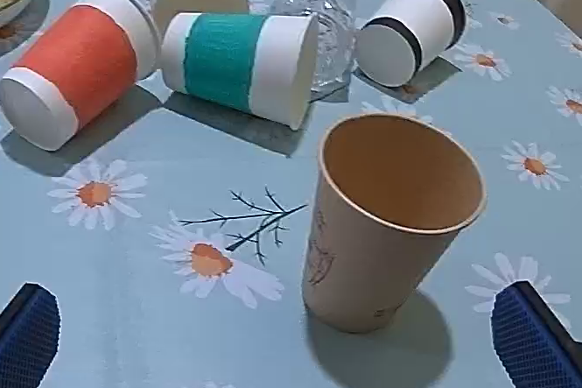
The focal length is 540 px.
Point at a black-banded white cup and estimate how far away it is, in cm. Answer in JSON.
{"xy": [412, 31], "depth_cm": 39.5}
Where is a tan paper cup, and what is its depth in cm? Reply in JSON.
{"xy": [386, 224], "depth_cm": 18.9}
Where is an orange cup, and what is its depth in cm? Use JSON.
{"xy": [80, 80], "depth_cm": 29.1}
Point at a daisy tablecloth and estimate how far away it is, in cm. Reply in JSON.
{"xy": [101, 299], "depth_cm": 24.0}
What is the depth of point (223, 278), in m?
0.262
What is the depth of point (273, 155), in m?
0.340
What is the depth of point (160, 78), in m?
0.385
